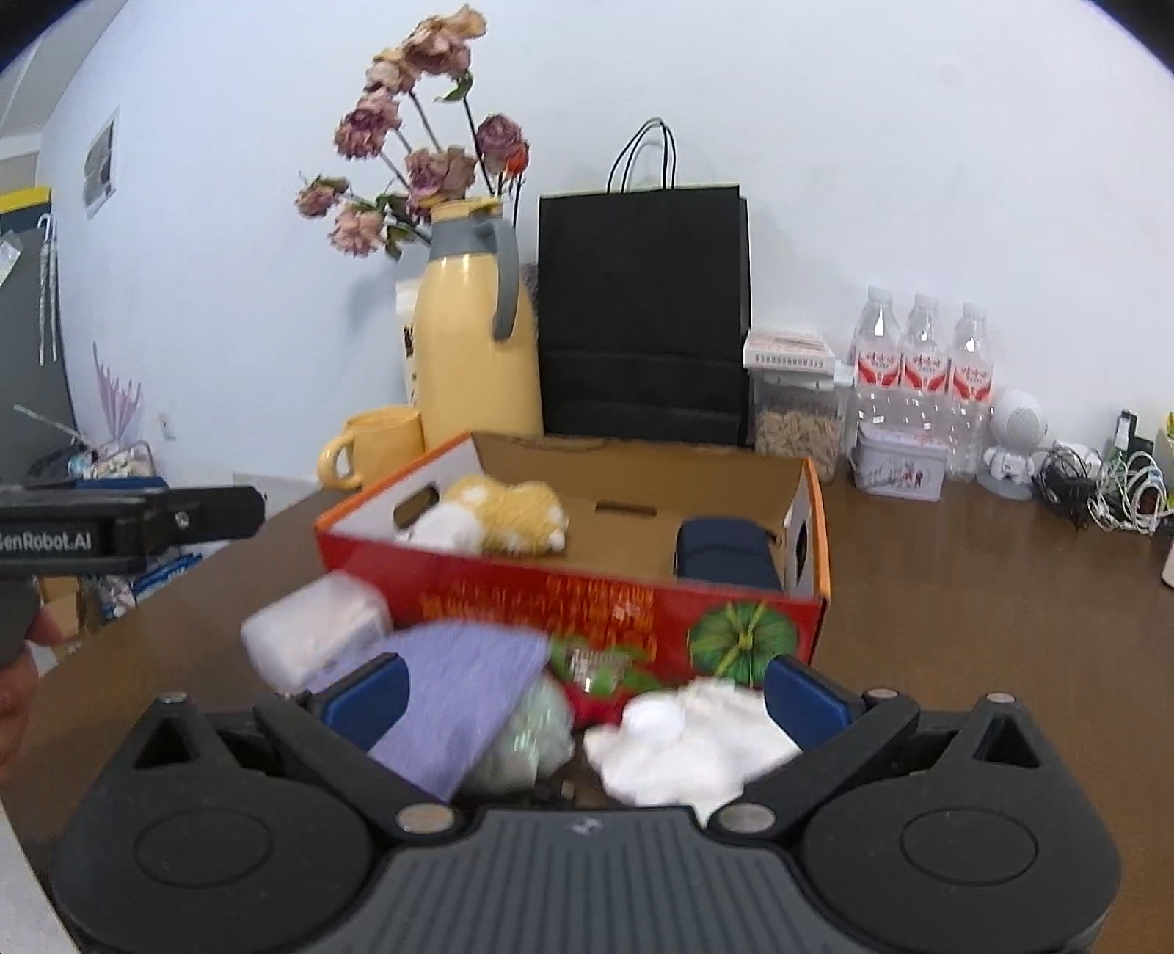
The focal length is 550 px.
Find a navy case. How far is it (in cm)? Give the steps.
Position in the image: (723, 555)
Edge pixels: (676, 544), (772, 557)
Span in the image = √((772 - 676)² + (557 - 544)²) = 97 px
Physical span ≈ 7.2 cm
Distance from the camera = focal length × physical span / span in the image = 550 × 7.2 / 97 = 40.8 cm
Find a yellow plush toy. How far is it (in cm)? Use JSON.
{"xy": [507, 518], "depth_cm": 42.2}
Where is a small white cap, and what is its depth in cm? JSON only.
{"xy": [654, 723], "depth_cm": 24.7}
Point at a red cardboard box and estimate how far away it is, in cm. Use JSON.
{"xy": [514, 588], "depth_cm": 30.6}
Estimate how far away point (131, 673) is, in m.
0.301
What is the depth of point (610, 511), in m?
0.522
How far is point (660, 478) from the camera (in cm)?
49.7
